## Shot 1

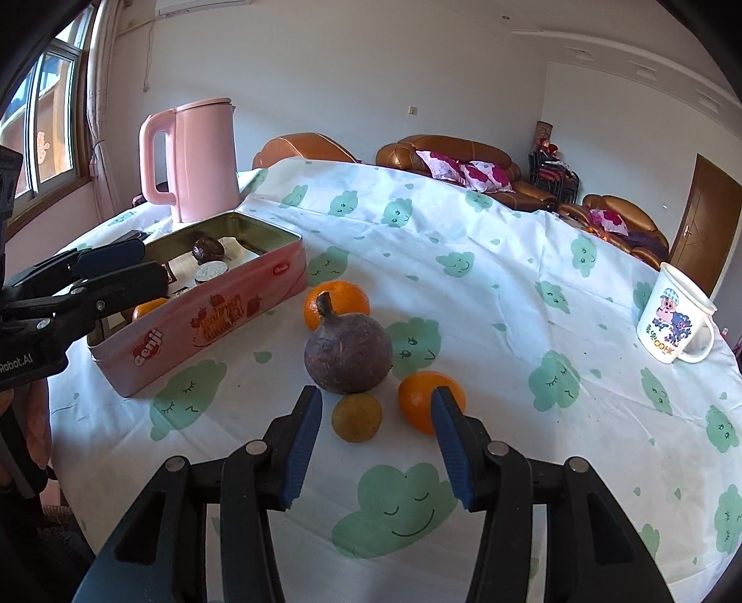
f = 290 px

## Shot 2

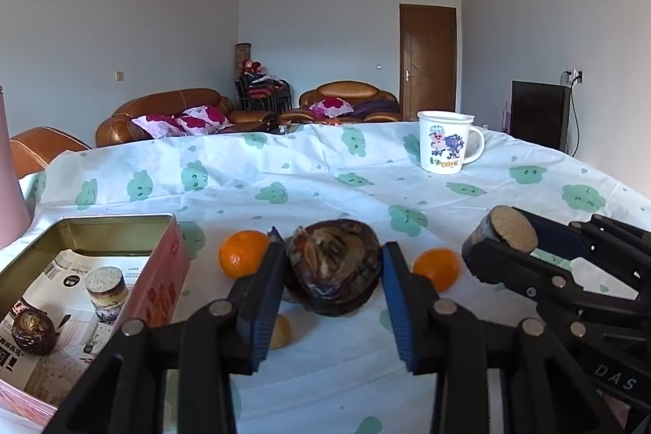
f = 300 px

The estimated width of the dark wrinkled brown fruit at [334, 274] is 3.5cm.
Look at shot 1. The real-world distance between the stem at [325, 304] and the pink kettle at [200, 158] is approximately 41.8cm.
